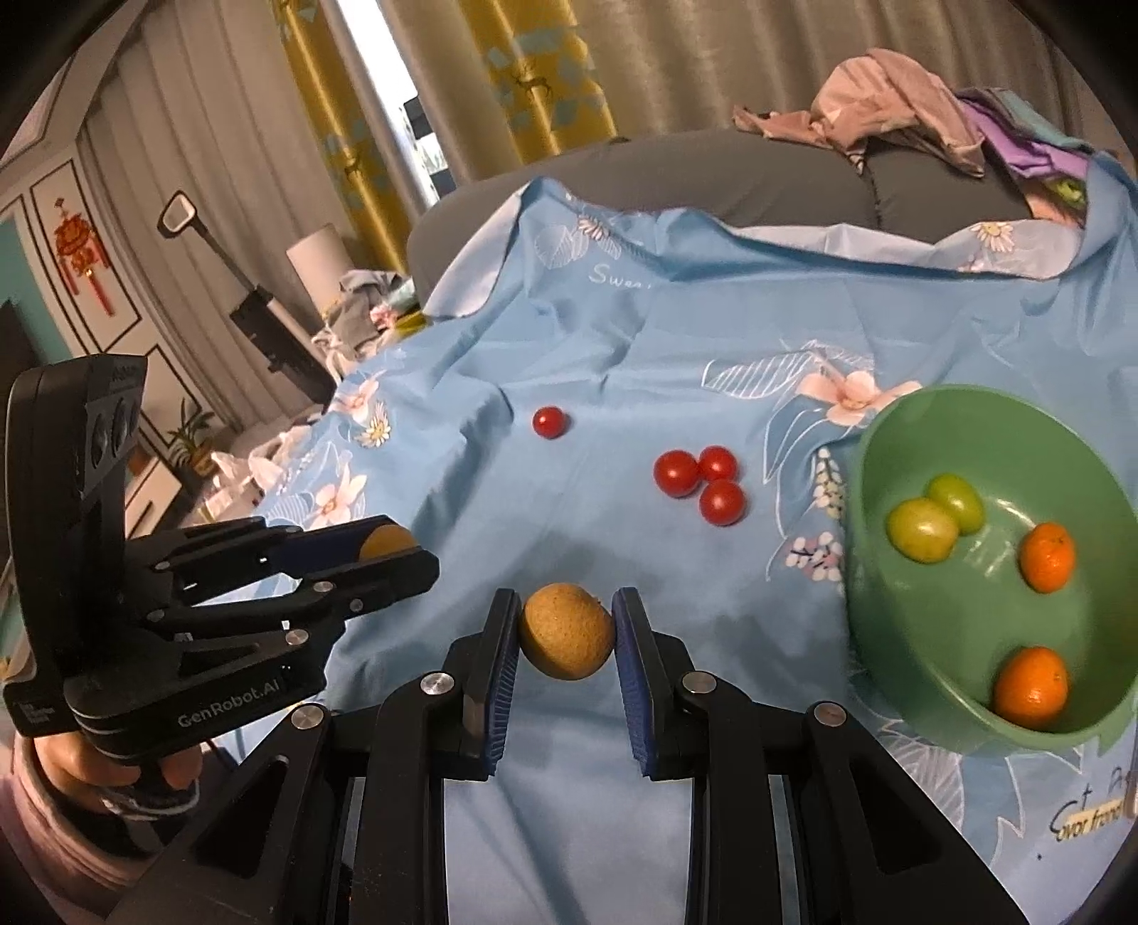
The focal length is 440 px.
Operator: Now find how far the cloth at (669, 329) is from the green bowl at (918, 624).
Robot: 0.37 metres
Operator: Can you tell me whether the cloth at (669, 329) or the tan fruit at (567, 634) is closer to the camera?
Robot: The tan fruit
